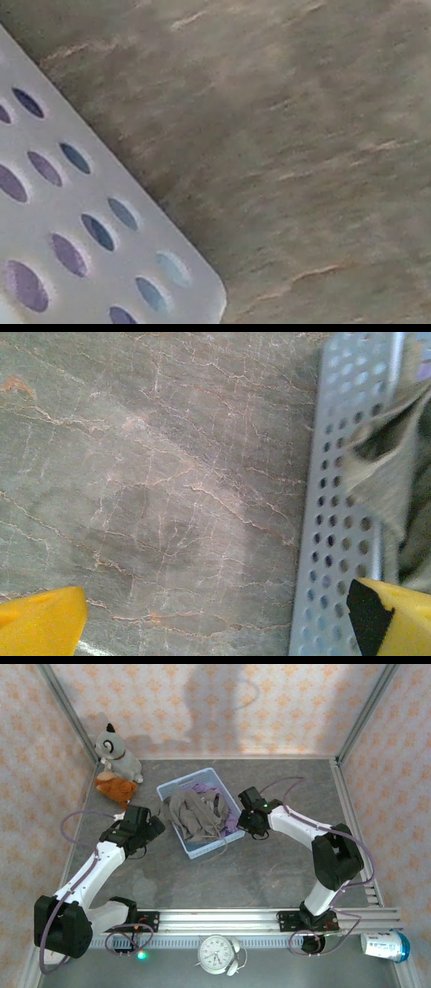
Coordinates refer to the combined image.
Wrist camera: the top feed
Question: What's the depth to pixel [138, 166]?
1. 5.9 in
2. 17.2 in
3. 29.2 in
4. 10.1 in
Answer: 1. 5.9 in

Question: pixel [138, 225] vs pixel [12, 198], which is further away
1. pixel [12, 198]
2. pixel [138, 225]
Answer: 2. pixel [138, 225]

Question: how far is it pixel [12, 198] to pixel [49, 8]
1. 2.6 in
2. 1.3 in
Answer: 1. 2.6 in

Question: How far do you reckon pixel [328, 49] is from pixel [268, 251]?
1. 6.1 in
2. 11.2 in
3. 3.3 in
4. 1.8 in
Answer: 4. 1.8 in

